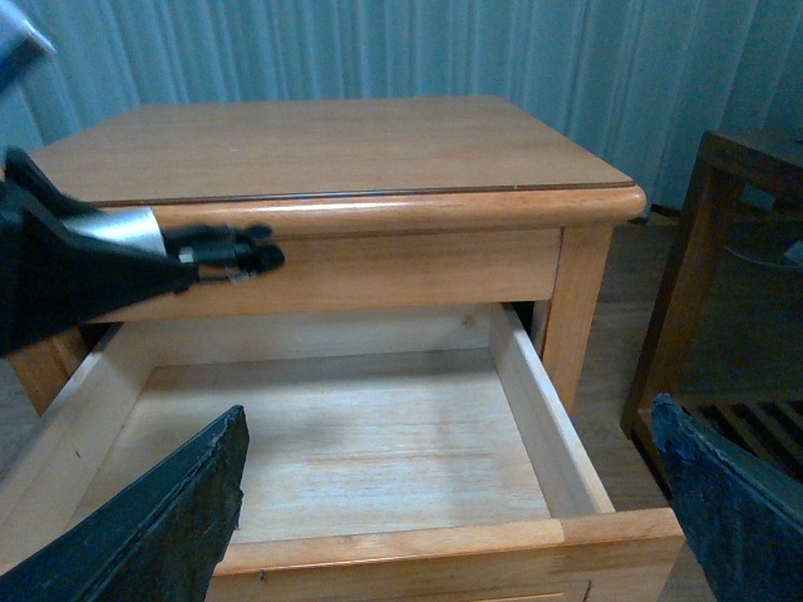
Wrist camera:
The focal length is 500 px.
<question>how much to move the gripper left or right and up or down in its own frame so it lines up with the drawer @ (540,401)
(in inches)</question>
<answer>Right by 3.5 inches and down by 6.6 inches.</answer>
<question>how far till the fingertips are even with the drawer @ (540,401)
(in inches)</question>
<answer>About 7.9 inches.</answer>
